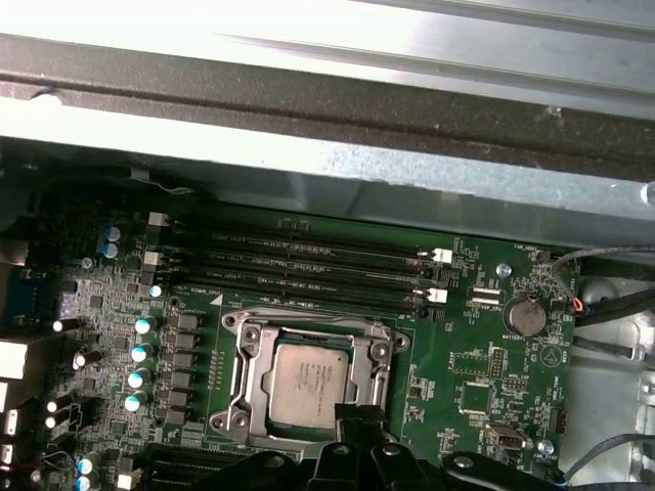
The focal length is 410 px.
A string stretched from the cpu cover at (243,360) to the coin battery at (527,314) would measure 15.5 cm.
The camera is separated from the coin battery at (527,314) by 21.8 cm.
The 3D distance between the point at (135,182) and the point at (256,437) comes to 14.6 cm.
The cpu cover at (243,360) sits 21.6 cm from the camera.
